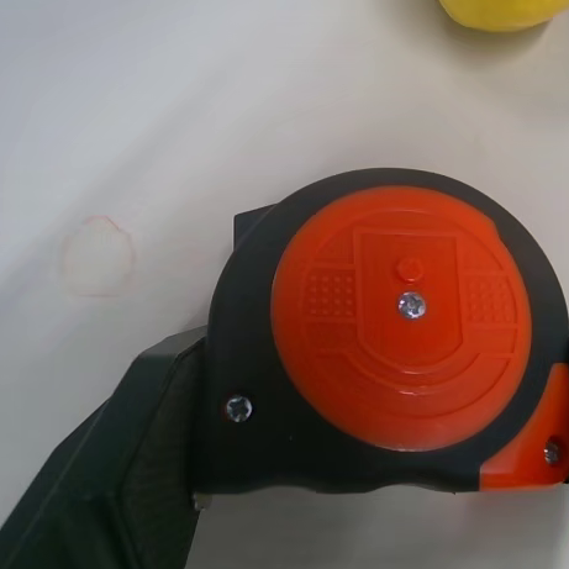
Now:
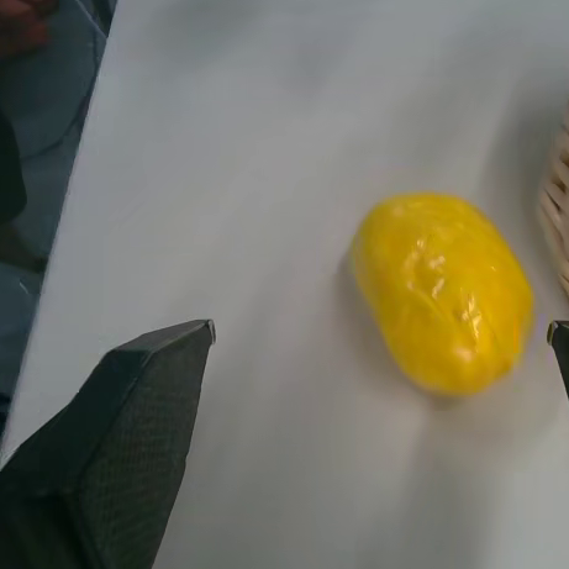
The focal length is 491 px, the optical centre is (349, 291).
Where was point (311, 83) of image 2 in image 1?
out of view
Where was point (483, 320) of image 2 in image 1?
out of view
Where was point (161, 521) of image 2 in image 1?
on the gripper
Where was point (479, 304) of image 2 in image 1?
out of view
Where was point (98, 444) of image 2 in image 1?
on the gripper
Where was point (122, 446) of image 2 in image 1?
on the gripper
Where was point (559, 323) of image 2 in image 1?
on the gripper
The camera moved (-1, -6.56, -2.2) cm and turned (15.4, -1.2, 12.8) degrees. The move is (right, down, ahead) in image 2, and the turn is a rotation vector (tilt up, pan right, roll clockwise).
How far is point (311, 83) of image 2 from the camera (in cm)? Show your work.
In image 1: out of view, so can't triangulate
Depth by eye ≈ 29.1 cm
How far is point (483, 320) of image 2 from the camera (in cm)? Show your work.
In image 1: out of view, so can't triangulate
Depth by eye ≈ 15.0 cm
